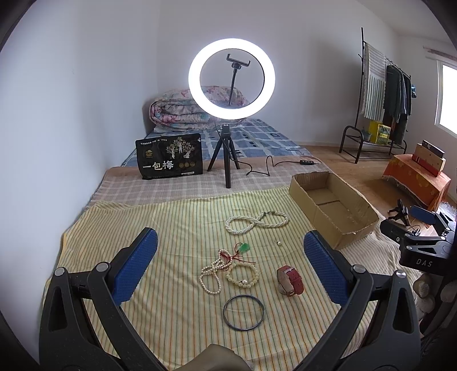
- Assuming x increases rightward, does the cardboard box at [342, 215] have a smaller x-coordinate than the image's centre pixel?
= no
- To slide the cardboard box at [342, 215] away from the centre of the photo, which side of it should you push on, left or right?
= left
